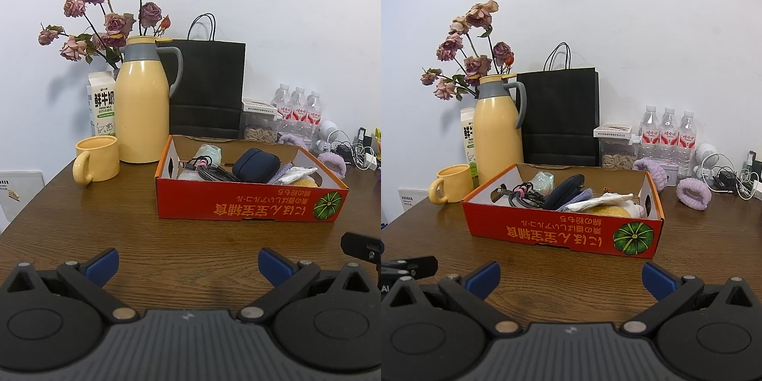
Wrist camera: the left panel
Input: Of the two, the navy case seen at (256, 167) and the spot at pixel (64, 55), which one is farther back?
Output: That would be the spot at pixel (64, 55).
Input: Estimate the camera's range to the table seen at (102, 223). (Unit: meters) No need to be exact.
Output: That's 0.32 meters.
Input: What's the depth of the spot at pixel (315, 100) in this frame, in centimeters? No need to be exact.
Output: The spot at pixel (315, 100) sits about 64 centimeters away.
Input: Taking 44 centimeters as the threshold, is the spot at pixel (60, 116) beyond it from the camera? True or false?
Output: true
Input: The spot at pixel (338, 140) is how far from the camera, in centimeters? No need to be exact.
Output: Looks like 71 centimeters.
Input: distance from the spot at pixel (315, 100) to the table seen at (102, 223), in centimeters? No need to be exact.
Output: ~76 centimeters
